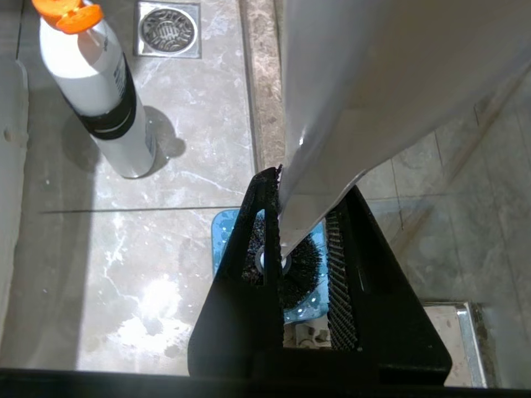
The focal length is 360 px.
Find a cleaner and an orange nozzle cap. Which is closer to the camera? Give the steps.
Cleaner: at (79, 47), depth ≈ 26.2 cm
Orange nozzle cap: at (74, 17), depth ≈ 23.0 cm
Comparison: 23.0 < 26.2
Closer to the camera: orange nozzle cap
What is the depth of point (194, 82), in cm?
52.3
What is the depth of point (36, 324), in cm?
41.0
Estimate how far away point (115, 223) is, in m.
0.455
